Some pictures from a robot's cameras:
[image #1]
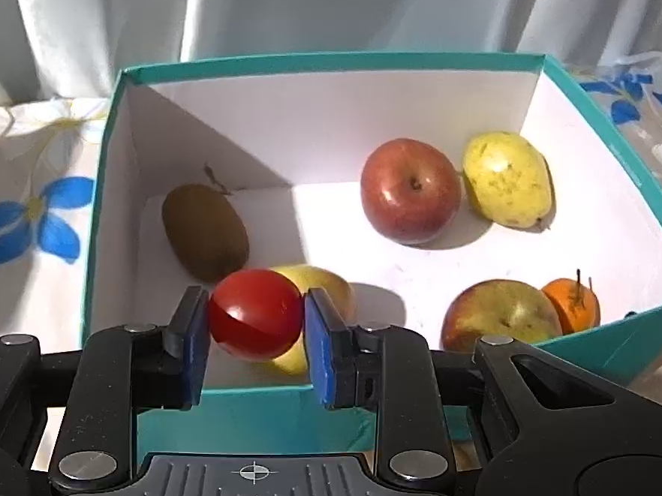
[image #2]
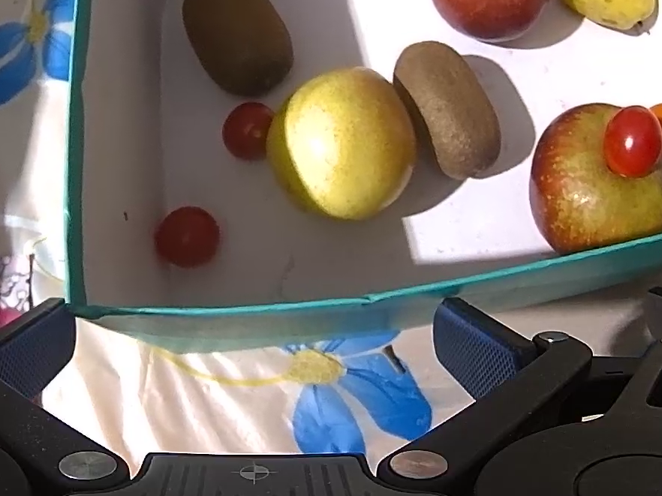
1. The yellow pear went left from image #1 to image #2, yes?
Yes.
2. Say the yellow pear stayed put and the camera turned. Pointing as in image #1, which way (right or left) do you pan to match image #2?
Right.
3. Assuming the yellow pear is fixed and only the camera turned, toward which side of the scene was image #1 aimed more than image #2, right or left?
Left.
